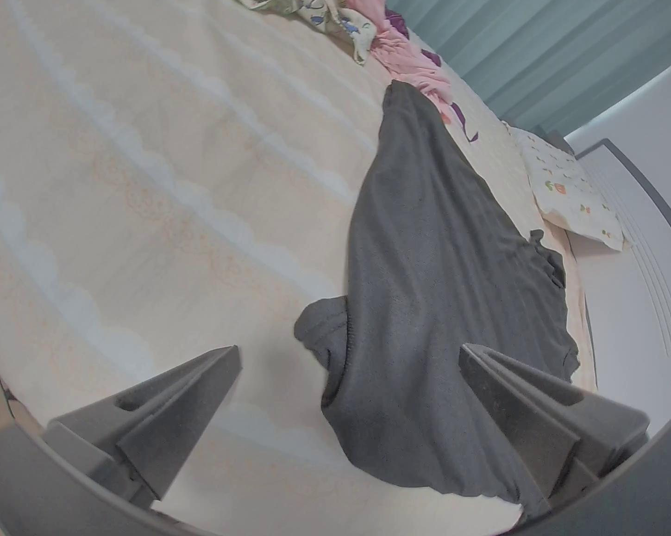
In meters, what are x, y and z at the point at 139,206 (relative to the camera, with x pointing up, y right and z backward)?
(0.027, -0.097, -0.096)

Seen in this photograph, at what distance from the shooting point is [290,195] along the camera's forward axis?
14.6cm

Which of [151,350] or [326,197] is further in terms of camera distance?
[326,197]

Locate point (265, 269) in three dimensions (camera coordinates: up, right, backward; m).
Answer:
(-0.001, -0.037, -0.124)

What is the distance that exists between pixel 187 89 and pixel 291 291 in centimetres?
15.7

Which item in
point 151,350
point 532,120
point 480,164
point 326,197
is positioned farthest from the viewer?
point 532,120

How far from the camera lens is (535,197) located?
560 millimetres

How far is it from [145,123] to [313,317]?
15.1 centimetres

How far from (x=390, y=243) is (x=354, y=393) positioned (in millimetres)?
99

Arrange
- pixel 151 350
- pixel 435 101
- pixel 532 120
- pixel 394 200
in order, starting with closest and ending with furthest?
1. pixel 151 350
2. pixel 394 200
3. pixel 435 101
4. pixel 532 120

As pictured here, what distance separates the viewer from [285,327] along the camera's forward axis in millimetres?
120

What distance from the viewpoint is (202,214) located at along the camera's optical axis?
114mm

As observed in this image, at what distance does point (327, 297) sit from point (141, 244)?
0.326ft

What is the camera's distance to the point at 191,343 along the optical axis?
95mm

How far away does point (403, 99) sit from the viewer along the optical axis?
24.9 centimetres

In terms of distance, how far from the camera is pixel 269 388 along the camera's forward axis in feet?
0.35

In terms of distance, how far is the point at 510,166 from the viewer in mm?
560

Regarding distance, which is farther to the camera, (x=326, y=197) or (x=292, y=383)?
(x=326, y=197)

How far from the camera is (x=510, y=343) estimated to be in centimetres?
23.3

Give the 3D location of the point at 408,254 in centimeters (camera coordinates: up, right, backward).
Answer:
(1.0, 5.4, -17.4)

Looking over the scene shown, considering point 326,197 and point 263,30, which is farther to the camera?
point 263,30

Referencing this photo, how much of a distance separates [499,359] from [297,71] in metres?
0.28

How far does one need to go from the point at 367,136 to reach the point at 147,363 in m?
0.24
